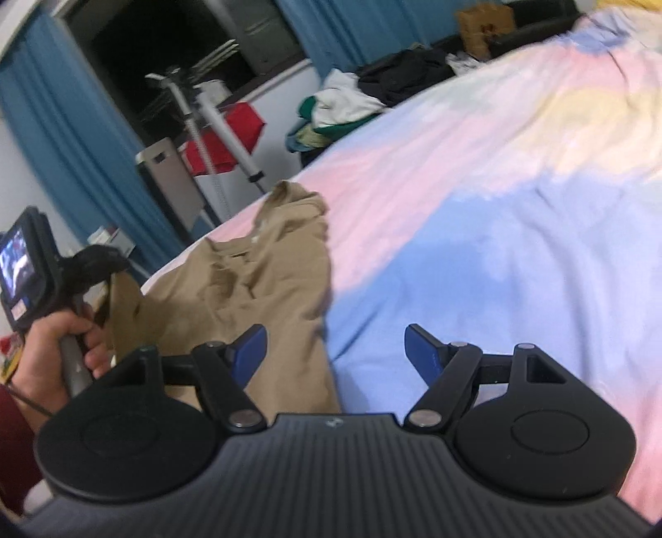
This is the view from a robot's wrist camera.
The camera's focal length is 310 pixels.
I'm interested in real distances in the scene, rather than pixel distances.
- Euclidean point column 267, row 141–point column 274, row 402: 1.64 m
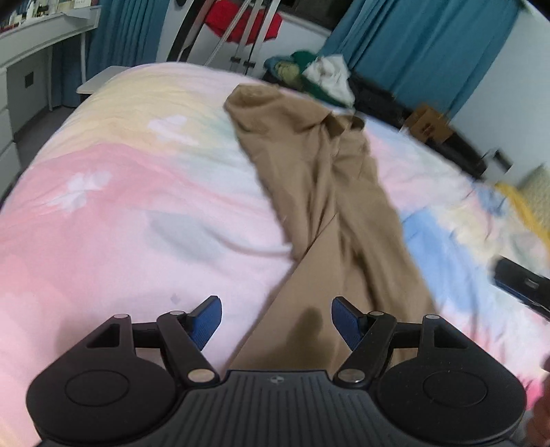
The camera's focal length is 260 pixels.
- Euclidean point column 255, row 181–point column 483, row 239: 0.69 m
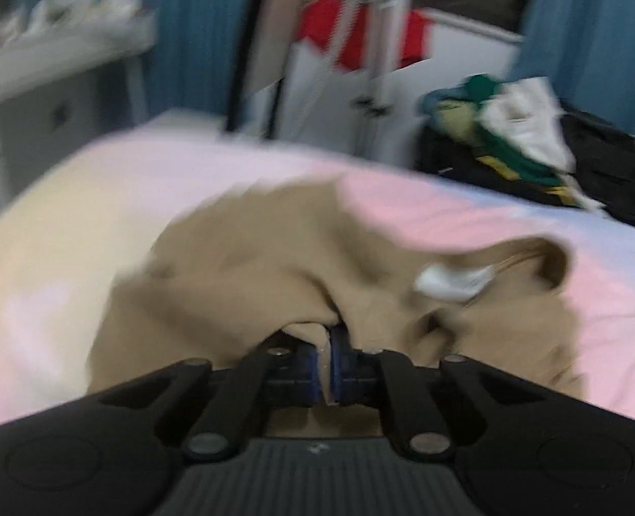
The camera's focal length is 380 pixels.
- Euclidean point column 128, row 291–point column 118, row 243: 0.15 m
